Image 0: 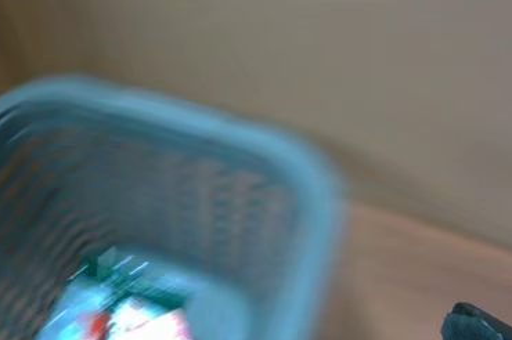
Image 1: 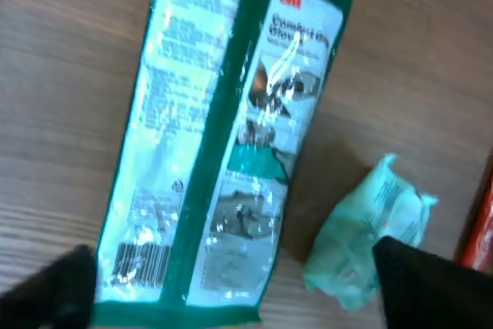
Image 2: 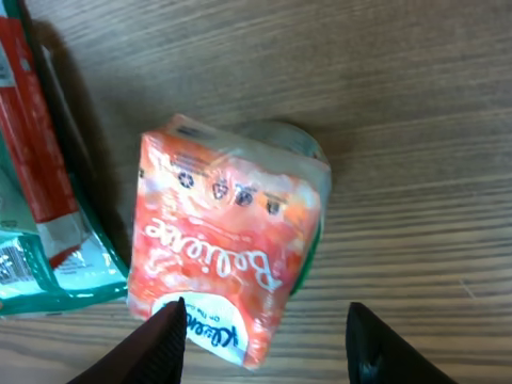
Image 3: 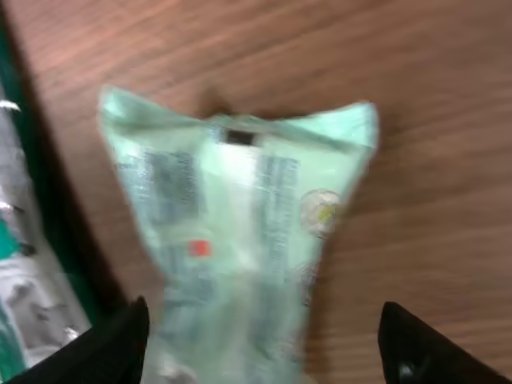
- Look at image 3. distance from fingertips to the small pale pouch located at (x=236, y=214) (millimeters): 29
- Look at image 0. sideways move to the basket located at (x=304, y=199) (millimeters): 76 to the right
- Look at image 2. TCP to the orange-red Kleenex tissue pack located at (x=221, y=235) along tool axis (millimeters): 14
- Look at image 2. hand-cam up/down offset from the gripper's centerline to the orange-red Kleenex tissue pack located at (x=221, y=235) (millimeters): 18 up
